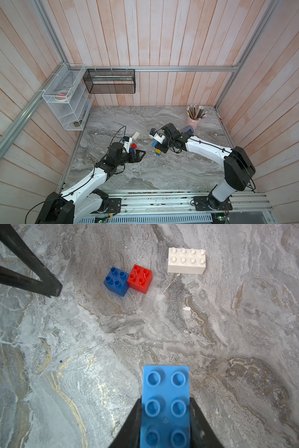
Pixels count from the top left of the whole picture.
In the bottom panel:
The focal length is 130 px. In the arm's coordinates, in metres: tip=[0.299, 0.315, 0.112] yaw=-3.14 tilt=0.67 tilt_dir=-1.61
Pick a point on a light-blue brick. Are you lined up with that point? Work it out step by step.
Light-blue brick: at (165, 404)
Where the gripper would land if it went straight down: (167, 406)
Offset right in the picture ~ -0.001 m
Offset up in the picture ~ 0.006 m
Picture right, in the arm's axes = (cos(yaw), sin(yaw)) = (cos(-3.14), sin(-3.14)) = (-1.000, -0.002)
Picture up, in the arm's axes = (-sin(yaw), cos(yaw)) = (0.002, -1.000)
Move = offset right * picture right + offset up * picture up = -0.001 * (-1.000, -0.002) + 0.006 * (0.002, -1.000) = (0.001, -0.006) m
Goal = tip + move = (0.299, 0.315) + (0.001, -0.006) = (0.300, 0.309) m
Length of the move = sqrt(0.001**2 + (-0.006)**2) = 0.006 m
Lined up (within 0.02 m)? 0.006 < 0.02, so yes
